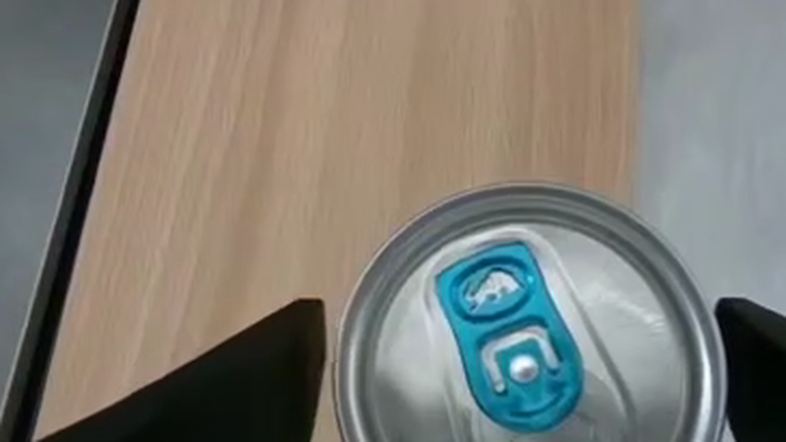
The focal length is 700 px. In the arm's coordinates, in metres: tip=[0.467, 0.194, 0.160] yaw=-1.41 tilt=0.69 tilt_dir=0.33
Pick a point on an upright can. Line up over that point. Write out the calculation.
Upright can: pixel (530, 382)
Where the gripper would land: (512, 326)
Offset right in the image ≈ 0.003 m
Offset up in the image ≈ -0.010 m
Image right, in the arm's axes = (cos(yaw), sin(yaw)) = (cos(-1.41), sin(-1.41)) = (0.160, -0.987)
Image up, in the arm's axes = (-sin(yaw), cos(yaw)) = (0.987, 0.160)
Move = offset right * image right + offset up * image up = 0.003 * (0.160, -0.987) + (-0.010) * (0.987, 0.160) = (-0.009, -0.005) m
Target = tip + move = (0.467, 0.194) + (-0.009, -0.005) = (0.458, 0.189) m
Distance to move = sqrt((-0.009)^2 + (-0.005)^2) = 0.010 m
Lined up already (within 0.02 m)? 0.010 < 0.02, so yes
